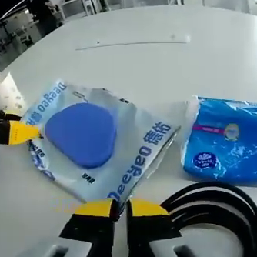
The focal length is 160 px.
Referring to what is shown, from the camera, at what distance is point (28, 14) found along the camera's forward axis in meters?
3.040

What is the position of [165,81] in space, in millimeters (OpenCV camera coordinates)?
(56, -70, 231)

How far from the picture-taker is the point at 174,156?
15.3 centimetres

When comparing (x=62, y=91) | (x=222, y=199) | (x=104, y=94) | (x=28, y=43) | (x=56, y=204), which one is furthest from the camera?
(x=28, y=43)

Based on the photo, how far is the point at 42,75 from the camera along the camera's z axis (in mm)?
346

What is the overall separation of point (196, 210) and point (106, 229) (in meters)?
0.076

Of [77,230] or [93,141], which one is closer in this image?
[77,230]

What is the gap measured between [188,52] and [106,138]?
0.239 m

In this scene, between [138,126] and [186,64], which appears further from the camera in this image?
[186,64]

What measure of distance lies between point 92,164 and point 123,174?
36 millimetres

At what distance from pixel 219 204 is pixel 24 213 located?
0.195 m

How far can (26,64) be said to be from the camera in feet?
1.524

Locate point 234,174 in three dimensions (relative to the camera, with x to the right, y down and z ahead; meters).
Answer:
(0.096, 0.042, 0.119)

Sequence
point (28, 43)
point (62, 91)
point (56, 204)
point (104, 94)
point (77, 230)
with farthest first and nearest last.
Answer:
point (28, 43) > point (62, 91) > point (104, 94) > point (56, 204) > point (77, 230)

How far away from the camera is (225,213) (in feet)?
0.324

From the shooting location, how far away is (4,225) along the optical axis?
12.6 cm

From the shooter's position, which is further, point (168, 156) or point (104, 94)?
point (104, 94)

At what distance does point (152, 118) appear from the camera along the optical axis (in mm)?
165

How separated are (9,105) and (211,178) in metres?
0.303

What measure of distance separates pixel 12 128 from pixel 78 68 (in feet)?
0.692

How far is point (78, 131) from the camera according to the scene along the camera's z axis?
183 millimetres

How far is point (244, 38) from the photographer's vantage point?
306 mm

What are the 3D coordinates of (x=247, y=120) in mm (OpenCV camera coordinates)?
(119, -8, 130)
